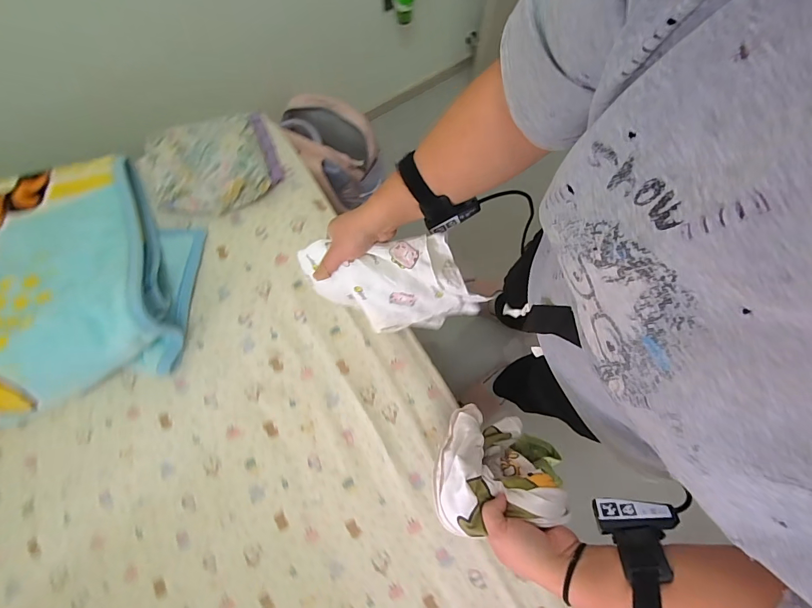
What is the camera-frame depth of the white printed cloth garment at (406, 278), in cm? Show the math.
Edges: (297, 254), (492, 298)
Physical span parallel to the image plane ≈ 27.1 cm
Span in pixels = √((492 − 297)² + (298 − 254)²) = 200 px
Focal length ≈ 390 px
Distance from the camera = focal length × physical span ÷ span in pixels = 390 × 27.1 ÷ 200 = 52.8 cm
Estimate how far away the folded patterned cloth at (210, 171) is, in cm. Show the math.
Edges: (146, 190), (274, 144)
Physical span parallel to the image plane ≈ 27.0 cm
Span in pixels = √((274 − 146)² + (190 − 144)²) = 136 px
Distance from the camera = focal length × physical span ÷ span in pixels = 390 × 27.0 ÷ 136 = 77.4 cm
